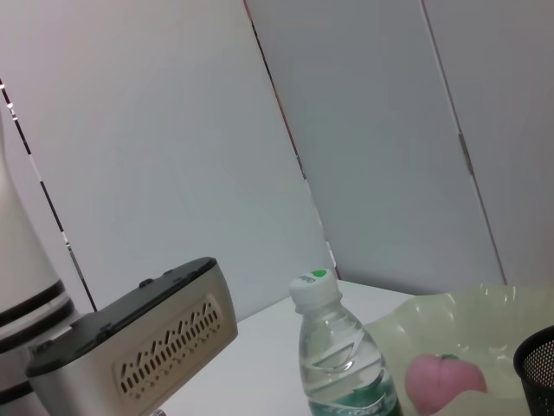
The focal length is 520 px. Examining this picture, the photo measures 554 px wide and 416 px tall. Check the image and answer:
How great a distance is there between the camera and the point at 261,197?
907 mm

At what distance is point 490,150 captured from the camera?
0.539m

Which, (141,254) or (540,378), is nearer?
(540,378)

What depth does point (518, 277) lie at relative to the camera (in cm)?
57.1

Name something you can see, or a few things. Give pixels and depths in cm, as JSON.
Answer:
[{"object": "bottle", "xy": [339, 355], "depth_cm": 34.4}, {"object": "green fruit plate", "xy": [467, 316], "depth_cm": 54.5}]

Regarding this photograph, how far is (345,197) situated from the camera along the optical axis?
32.83 inches

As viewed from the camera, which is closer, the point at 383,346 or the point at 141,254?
the point at 383,346

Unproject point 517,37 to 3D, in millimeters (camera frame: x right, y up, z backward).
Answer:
(206, 151, -465)

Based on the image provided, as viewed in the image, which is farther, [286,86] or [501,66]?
[286,86]

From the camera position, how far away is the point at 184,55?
2.786 ft

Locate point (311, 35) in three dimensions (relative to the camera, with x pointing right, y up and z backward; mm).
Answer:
(40, 247, -748)

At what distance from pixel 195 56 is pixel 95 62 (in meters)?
0.154

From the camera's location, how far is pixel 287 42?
814 mm

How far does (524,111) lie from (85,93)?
23.94 inches

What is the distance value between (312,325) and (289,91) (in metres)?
0.584

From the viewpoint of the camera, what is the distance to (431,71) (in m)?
0.570

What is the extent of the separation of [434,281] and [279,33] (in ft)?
1.452

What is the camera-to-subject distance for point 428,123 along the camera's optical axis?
1.980ft
